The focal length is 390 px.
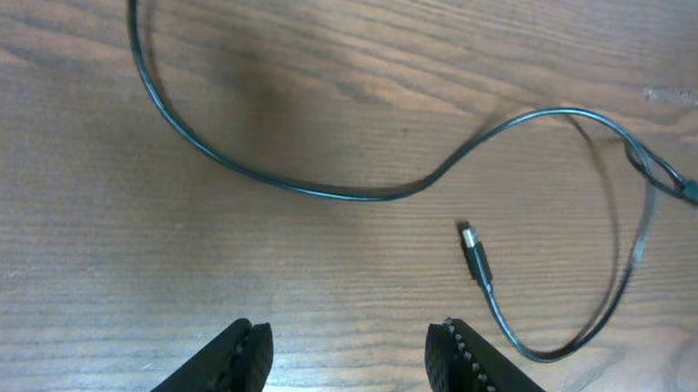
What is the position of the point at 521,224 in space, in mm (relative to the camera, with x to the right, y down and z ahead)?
(128, 21, 289)

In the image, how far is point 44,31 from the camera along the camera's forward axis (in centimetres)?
20.4

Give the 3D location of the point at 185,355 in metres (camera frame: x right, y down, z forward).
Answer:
(-0.085, 0.082, 0.199)

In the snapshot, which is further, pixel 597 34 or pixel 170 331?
pixel 597 34

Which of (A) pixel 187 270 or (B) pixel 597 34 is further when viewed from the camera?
(B) pixel 597 34

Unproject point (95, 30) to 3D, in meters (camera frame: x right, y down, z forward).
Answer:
(-0.138, -0.090, 0.213)

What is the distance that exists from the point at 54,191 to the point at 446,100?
24.7 centimetres

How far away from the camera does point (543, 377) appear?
0.271m

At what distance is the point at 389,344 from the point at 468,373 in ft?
0.548

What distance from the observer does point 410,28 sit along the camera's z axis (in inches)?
11.30

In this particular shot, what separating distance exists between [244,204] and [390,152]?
101mm

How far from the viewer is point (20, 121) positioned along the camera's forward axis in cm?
19.3

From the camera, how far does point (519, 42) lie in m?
0.323

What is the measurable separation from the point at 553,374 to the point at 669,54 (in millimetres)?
347

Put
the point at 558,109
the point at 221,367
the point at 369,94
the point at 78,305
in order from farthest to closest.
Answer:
the point at 558,109 → the point at 369,94 → the point at 78,305 → the point at 221,367

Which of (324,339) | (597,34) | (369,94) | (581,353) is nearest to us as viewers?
(324,339)

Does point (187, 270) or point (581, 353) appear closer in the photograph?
point (187, 270)

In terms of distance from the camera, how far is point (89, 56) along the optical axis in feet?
0.688

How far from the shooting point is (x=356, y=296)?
0.236 meters

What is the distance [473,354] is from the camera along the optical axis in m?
0.078

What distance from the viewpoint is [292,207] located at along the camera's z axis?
232 mm

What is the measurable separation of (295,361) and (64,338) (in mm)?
114

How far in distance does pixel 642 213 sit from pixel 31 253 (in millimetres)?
436
